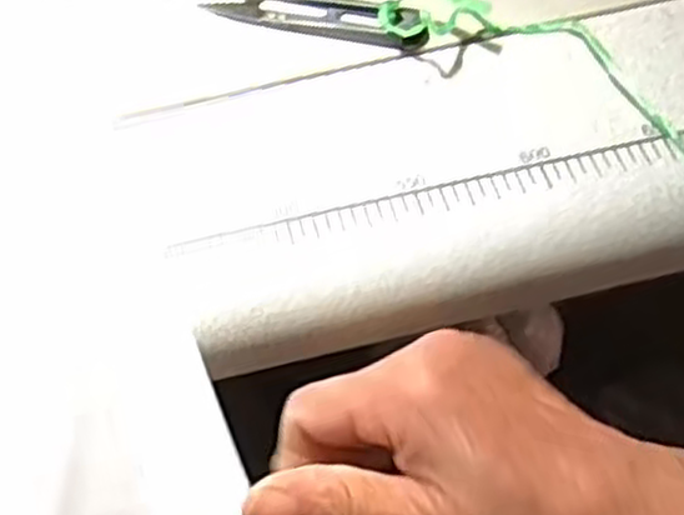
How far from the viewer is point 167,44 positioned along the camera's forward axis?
388 millimetres

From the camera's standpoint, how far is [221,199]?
1.153ft

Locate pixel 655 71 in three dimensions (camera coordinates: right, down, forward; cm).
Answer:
(12.6, -7.5, 38.5)

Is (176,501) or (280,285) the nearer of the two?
(176,501)

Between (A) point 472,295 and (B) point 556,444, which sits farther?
(A) point 472,295

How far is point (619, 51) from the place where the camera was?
1.275 ft

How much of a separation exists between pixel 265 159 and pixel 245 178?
0.037 ft

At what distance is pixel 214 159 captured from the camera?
360 mm

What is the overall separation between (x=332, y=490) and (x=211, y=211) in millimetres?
130

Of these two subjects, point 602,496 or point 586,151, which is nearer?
point 602,496

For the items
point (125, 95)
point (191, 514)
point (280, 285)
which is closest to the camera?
point (191, 514)

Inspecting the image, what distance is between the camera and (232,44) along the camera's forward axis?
387mm

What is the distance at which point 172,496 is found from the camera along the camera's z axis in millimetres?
291

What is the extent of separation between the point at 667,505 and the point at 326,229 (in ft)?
0.492

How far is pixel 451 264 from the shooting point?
0.348 metres

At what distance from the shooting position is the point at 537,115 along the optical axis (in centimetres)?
37.1

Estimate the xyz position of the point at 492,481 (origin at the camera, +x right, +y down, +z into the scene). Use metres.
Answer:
(0.041, 0.061, 0.255)

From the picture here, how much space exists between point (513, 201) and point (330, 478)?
0.141 meters

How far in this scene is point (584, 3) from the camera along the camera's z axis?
40.1cm

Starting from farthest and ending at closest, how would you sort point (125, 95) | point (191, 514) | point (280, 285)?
point (125, 95) → point (280, 285) → point (191, 514)

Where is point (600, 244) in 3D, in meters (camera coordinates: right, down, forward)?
(0.097, -0.005, 0.357)

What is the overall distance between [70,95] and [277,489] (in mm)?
197

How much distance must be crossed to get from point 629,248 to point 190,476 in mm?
185
